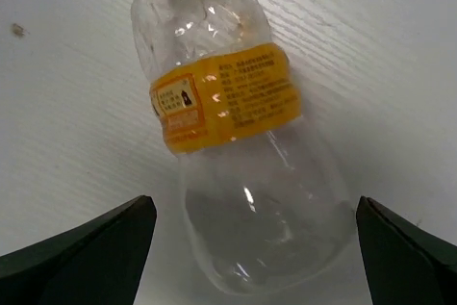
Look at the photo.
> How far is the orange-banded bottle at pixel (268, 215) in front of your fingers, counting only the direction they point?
1.0 centimeters from the fingertips.
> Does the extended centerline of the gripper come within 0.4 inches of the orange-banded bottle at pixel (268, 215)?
no
